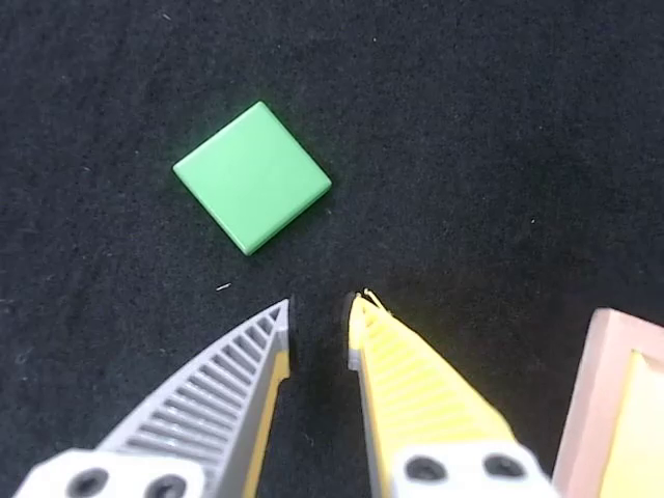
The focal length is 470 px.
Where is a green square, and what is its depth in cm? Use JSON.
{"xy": [251, 176], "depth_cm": 13.9}
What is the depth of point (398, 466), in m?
0.074
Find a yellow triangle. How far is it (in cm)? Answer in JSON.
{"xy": [638, 437], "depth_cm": 14.0}
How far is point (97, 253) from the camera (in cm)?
14.0
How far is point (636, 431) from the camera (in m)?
0.140
